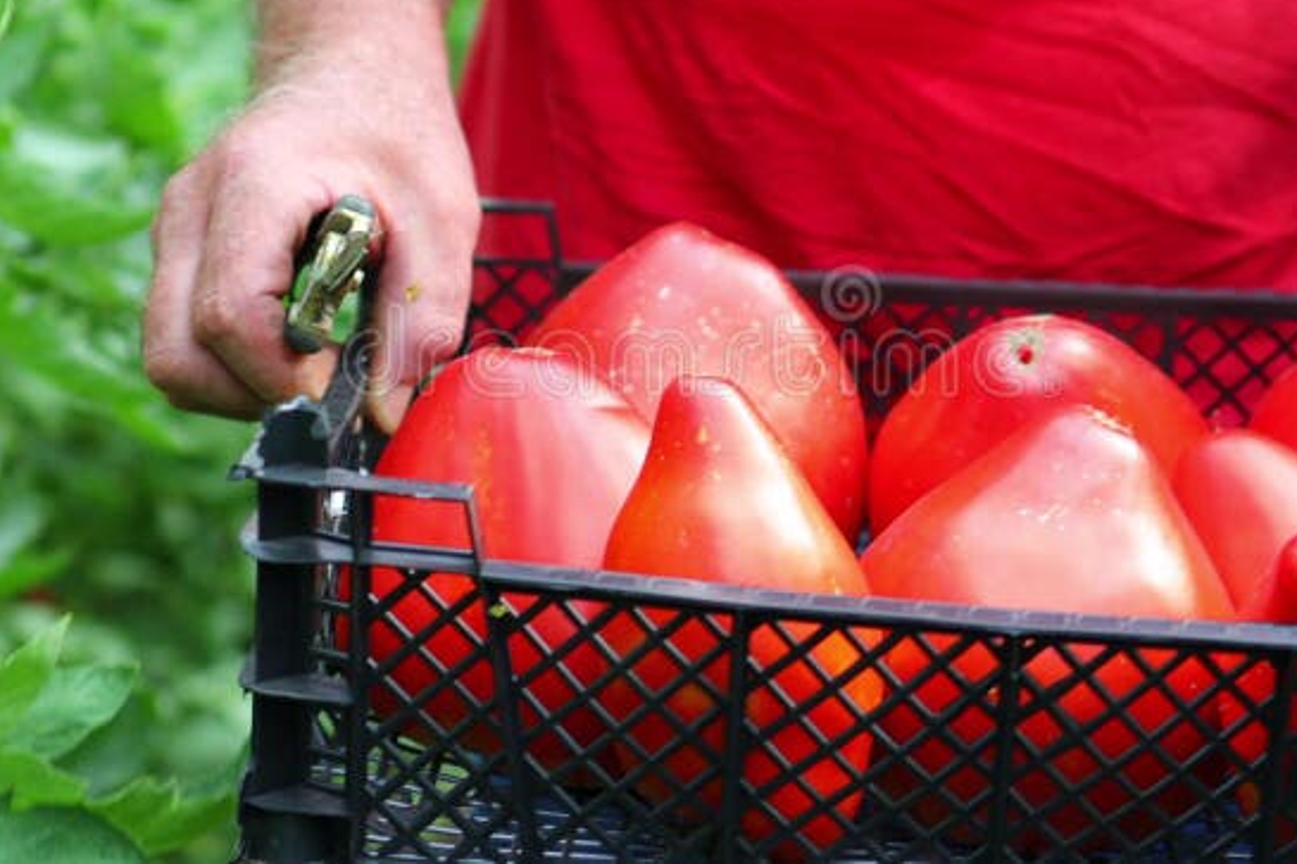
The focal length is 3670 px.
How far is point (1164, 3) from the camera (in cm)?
130.9
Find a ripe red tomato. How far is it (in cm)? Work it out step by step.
Position in the image: (527, 515)
Endpoints: (470, 743), (531, 348)
Span in pixels = √((531 − 470)² + (743 − 348)²) = 400 px
Physical span ≈ 10.6 cm
Depth = focal length × physical span ÷ span in pixels = 3670 × 10.6 ÷ 400 = 97.3 cm
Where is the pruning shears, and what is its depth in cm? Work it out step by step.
Position in the image: (329, 272)
Endpoints: (298, 351), (360, 196)
Span in pixels = √((360 − 298)² + (351 − 196)²) = 167 px
Physical span ≈ 4.6 cm
Depth = focal length × physical span ÷ span in pixels = 3670 × 4.6 ÷ 167 = 101.1 cm
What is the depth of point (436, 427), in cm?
98.8
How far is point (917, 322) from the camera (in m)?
1.218
